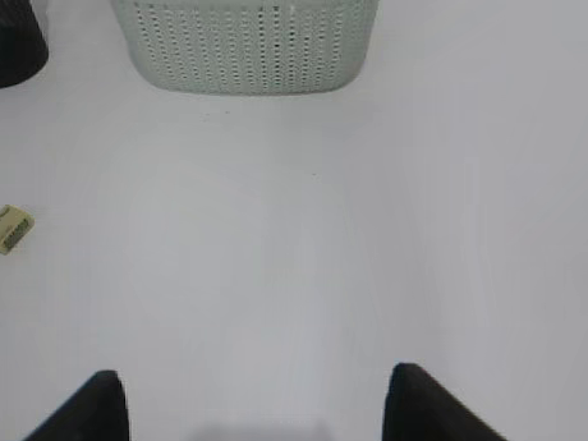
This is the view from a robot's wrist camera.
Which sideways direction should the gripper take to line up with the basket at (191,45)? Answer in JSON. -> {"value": "left"}
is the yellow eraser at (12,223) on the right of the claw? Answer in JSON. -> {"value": false}
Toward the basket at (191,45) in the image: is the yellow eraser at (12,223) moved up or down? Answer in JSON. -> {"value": "up"}
